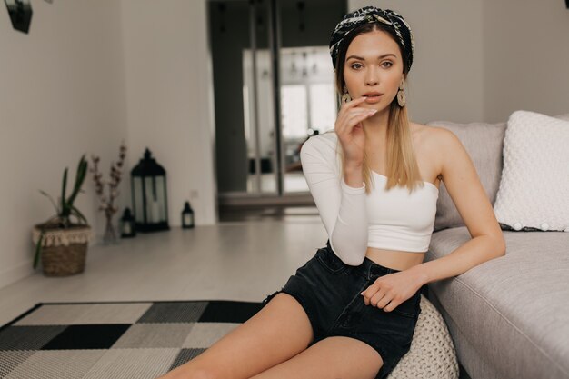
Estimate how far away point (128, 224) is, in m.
4.59
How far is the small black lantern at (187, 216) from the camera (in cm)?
508.6
